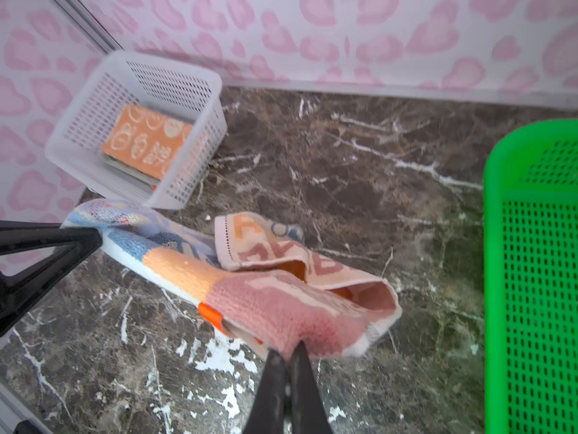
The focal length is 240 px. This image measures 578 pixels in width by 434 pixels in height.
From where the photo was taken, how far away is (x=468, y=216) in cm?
34.7

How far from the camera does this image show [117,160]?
1.759 feet

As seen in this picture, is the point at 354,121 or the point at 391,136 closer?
the point at 391,136

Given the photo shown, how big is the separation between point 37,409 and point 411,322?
2.204ft

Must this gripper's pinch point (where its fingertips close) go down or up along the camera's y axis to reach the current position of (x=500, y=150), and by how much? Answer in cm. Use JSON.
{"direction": "up", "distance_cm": 12.0}

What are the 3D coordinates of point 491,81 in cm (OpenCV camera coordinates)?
(32.7, -20.4, 39.6)

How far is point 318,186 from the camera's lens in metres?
0.423

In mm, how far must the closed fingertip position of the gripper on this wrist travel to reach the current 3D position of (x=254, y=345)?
12

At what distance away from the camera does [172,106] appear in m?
0.570

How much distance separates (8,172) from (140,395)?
1.707ft

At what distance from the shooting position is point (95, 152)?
562 mm

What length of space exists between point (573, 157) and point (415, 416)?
335 millimetres

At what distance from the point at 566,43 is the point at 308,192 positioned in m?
0.383

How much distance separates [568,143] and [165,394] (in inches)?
24.35

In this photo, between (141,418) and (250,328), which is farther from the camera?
(141,418)

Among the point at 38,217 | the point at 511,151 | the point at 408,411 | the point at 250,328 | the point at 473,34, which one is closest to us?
the point at 250,328

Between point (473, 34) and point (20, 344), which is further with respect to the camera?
point (20, 344)

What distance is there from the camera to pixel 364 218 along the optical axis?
38.6 cm

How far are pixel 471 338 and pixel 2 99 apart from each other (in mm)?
899

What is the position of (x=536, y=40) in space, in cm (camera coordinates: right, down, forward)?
(33.1, -22.1, 33.0)

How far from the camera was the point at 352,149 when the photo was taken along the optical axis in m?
0.426

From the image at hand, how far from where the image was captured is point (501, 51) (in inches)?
13.95

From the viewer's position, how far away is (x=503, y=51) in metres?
0.352

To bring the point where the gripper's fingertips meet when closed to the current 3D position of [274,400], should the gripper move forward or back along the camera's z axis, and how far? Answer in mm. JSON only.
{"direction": "back", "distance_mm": 29}

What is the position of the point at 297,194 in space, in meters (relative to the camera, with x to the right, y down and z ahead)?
(0.015, -0.036, 0.428)

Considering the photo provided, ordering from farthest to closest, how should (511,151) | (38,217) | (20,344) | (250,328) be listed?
(38,217) → (20,344) → (511,151) → (250,328)

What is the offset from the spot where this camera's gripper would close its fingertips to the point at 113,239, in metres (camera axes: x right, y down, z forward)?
(-0.126, -0.035, 0.082)
